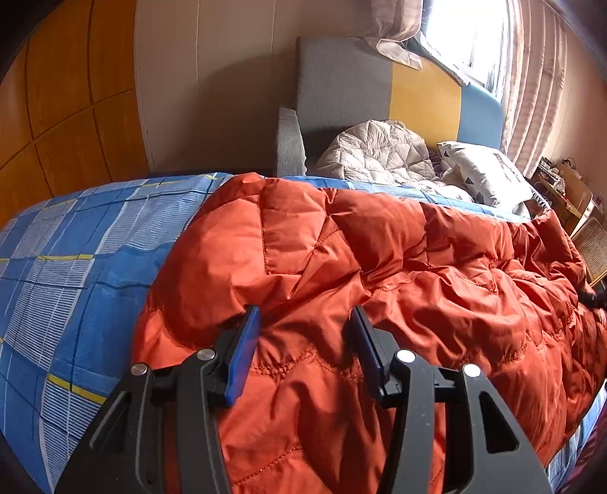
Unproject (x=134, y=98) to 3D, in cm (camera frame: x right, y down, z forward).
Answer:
(-96.2, -87.9, 85.1)

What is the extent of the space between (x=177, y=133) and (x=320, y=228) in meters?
1.338

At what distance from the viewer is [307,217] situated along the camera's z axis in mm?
158

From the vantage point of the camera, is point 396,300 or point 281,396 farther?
point 396,300

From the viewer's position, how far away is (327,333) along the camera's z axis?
0.109 metres

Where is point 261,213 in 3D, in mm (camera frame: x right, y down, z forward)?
(-29, -27, 157)

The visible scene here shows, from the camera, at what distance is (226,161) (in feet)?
3.987

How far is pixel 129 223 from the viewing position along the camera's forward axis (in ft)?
0.820

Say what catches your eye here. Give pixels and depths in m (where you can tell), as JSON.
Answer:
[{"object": "grey quilted jacket", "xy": [375, 151], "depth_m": 0.687}, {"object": "pillow", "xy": [482, 171], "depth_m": 0.594}, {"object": "bed", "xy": [76, 266]}]

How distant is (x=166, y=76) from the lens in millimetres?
826

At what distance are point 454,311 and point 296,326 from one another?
0.296 feet

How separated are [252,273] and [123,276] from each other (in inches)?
6.83

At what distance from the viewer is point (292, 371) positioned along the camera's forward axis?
99mm

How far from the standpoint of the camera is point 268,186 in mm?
173

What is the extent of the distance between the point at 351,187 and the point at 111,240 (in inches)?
13.82

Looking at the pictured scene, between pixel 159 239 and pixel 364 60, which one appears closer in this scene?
pixel 159 239

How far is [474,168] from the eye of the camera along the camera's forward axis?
23.99 inches

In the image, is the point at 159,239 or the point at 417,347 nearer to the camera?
the point at 417,347
